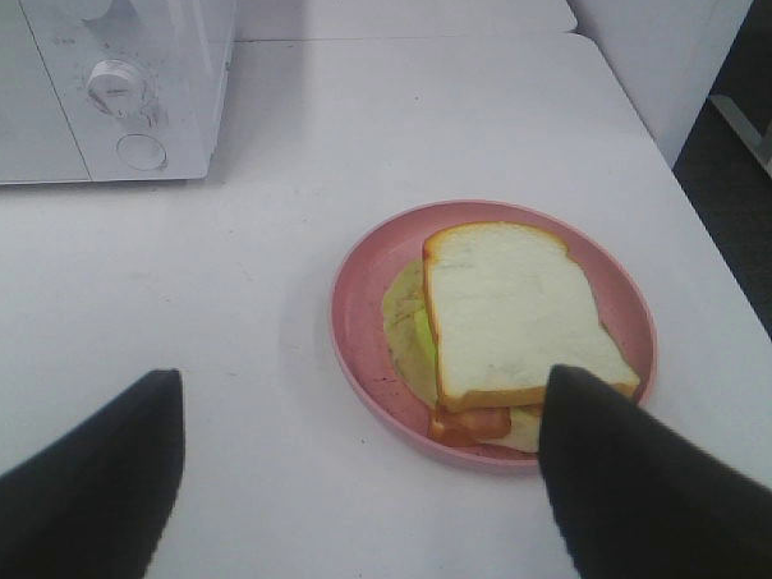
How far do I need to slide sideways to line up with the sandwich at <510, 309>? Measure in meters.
0.10 metres right, approximately.
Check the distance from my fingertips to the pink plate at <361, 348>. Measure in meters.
Distance is 0.31 metres.
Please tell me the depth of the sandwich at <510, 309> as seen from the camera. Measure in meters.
Roughly 0.39 metres from the viewpoint.
